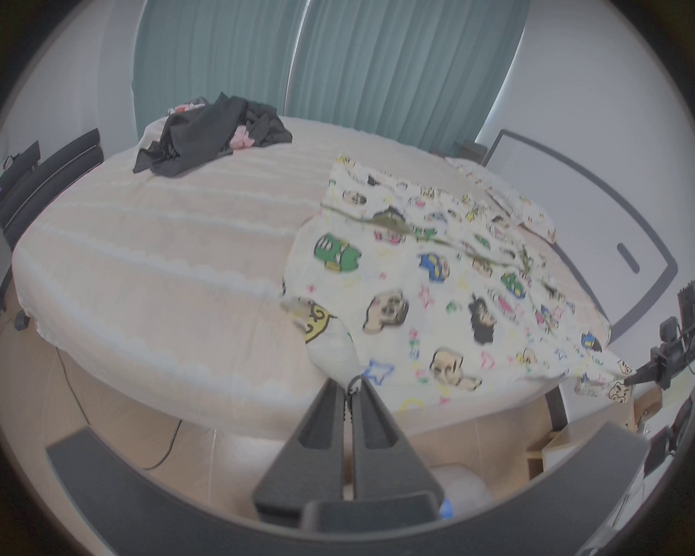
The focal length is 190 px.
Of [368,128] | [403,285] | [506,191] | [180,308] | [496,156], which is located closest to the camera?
[180,308]

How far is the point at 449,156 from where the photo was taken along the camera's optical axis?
1396mm

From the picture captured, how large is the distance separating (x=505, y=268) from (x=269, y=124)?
0.690m

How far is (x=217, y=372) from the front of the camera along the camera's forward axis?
0.102 meters

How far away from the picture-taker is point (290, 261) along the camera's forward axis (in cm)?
17.2

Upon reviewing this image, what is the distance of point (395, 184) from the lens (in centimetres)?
38.4

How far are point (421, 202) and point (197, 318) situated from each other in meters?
0.416

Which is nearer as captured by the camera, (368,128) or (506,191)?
(506,191)

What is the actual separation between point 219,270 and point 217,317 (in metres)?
0.047

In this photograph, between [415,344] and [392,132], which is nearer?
[415,344]

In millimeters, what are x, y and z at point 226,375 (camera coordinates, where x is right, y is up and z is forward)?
(-79, -65, 102)

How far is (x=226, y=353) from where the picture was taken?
0.361ft

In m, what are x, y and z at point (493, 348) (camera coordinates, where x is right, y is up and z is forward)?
(0.161, -0.077, 0.165)

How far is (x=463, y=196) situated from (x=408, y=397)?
570mm

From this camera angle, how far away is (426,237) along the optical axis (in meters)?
0.262

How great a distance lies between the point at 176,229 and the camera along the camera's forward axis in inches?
6.46

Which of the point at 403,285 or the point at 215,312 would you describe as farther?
the point at 403,285

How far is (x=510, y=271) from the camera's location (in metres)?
0.274

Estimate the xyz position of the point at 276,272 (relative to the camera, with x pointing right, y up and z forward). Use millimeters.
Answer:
(-63, 5, 162)

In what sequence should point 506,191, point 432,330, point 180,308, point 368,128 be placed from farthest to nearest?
point 368,128 → point 506,191 → point 432,330 → point 180,308

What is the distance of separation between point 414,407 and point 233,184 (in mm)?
360

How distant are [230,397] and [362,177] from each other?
388mm

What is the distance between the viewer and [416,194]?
38.9 centimetres
